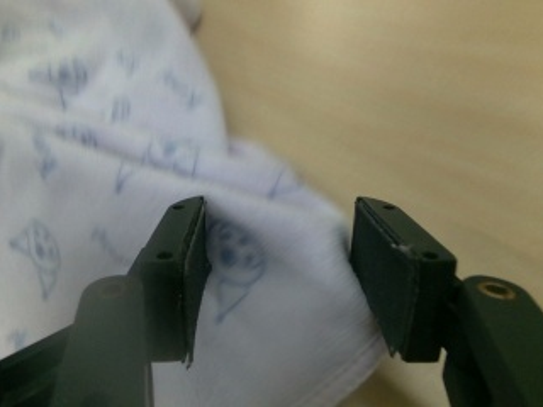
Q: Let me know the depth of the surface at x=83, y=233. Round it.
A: Approx. 14 centimetres
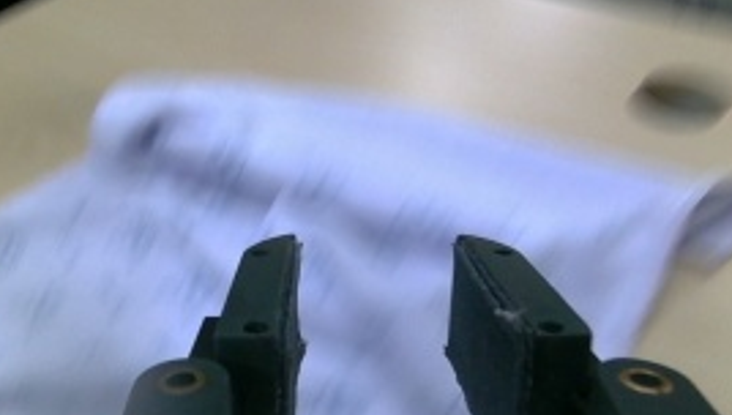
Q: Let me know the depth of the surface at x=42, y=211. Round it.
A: Approx. 35 centimetres
